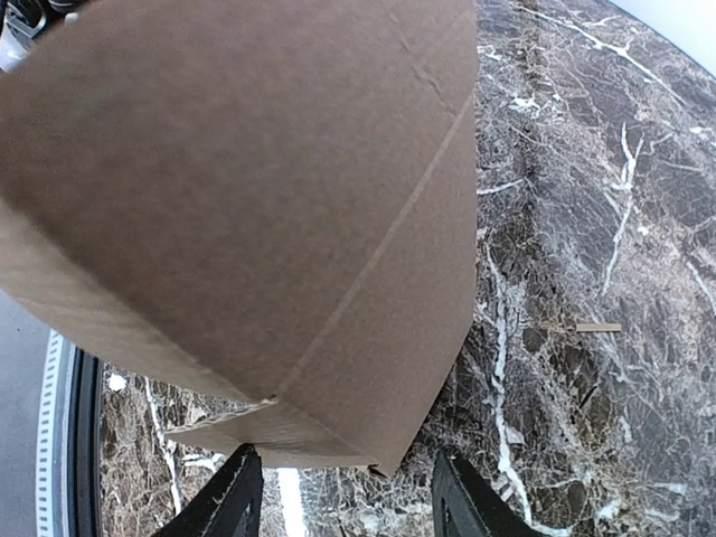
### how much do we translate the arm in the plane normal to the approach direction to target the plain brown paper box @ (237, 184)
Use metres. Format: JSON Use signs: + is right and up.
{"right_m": -0.015, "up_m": 0.076}

